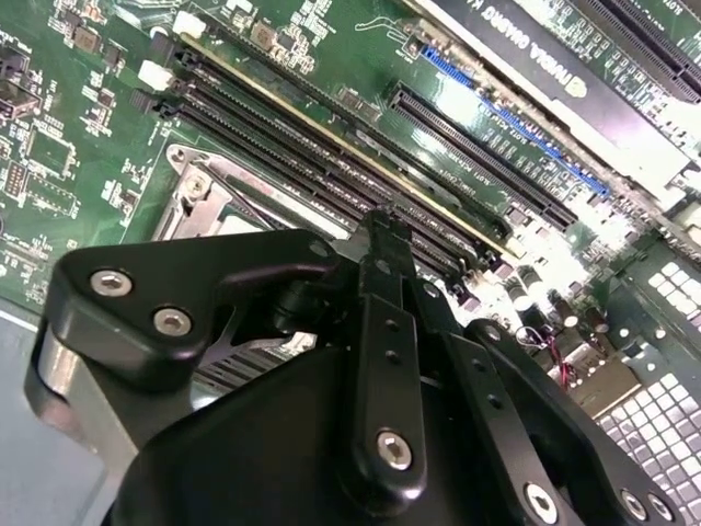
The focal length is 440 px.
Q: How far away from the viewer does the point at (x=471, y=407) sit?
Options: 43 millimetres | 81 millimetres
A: 81 millimetres
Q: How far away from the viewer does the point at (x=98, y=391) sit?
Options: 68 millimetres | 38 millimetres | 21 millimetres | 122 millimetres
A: 68 millimetres
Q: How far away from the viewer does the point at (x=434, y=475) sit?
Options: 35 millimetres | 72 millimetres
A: 72 millimetres
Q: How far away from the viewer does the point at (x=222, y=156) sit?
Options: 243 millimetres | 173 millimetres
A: 173 millimetres
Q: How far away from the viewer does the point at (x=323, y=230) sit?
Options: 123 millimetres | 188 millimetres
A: 188 millimetres
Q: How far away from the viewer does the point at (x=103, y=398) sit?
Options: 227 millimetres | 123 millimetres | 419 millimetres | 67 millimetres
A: 67 millimetres
